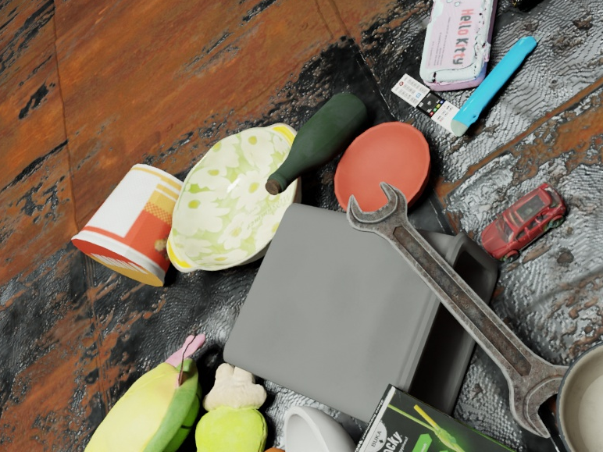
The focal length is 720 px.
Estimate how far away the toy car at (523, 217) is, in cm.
70.7
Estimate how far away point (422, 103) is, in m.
0.839
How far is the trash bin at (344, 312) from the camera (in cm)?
71.5
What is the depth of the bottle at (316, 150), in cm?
82.2
